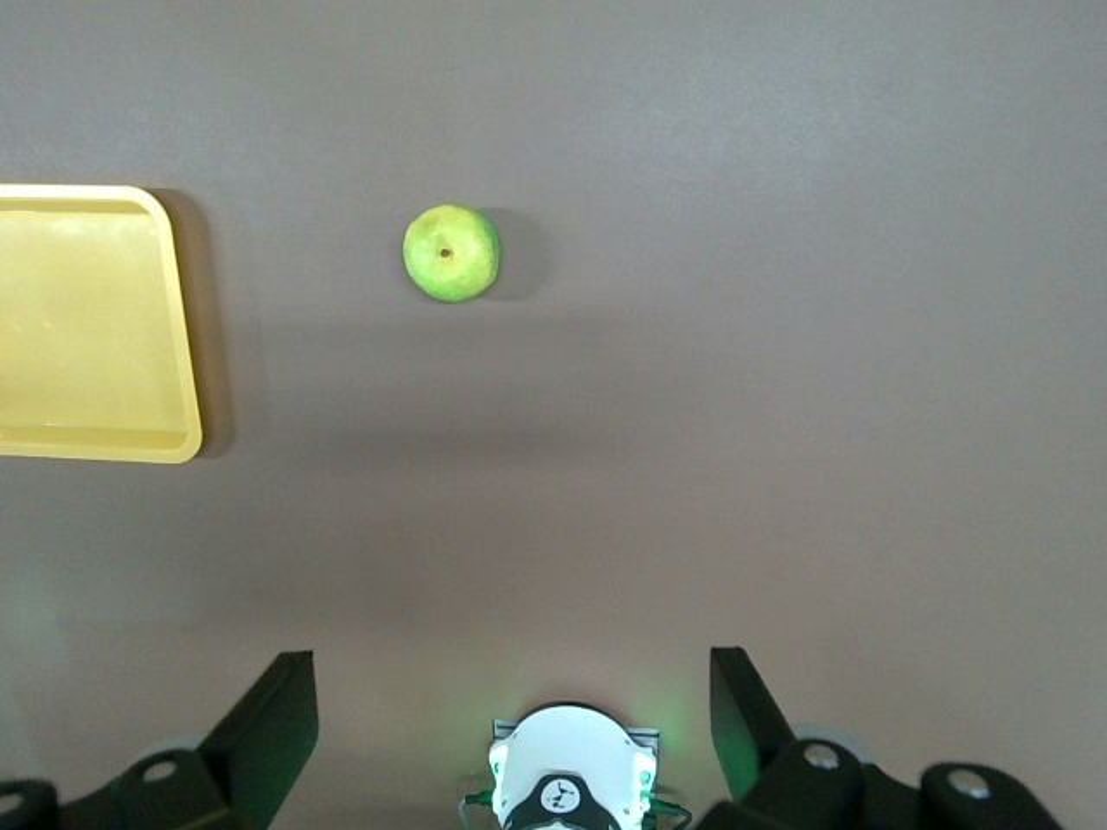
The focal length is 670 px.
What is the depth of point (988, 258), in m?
0.556
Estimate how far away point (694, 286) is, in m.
0.589
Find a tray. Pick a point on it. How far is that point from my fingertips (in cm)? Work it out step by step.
Where the fingertips would meet: pixel (513, 661), depth ≈ 16.4 cm
Tray: pixel (97, 384), depth ≈ 67.4 cm
Forward = object depth − fingertip depth = 67.4 − 16.4 = 51.0 cm
Right of the fingertips ≈ -45.7 cm
Down from the fingertips ≈ -9.3 cm
Distance = √(forward² + right² + down²) = √(51.0² + (-45.7)² + (-9.3)²) = 69.1 cm
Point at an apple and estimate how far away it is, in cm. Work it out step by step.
Location: (452, 246)
Opposite edges: (451, 204), (451, 301)
Size in the image = 301 − 204 = 97 px
Real size ≈ 7.7 cm
Depth = focal length × real size ÷ size in the image = 670 × 7.7 ÷ 97 = 53.2 cm
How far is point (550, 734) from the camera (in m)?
0.707
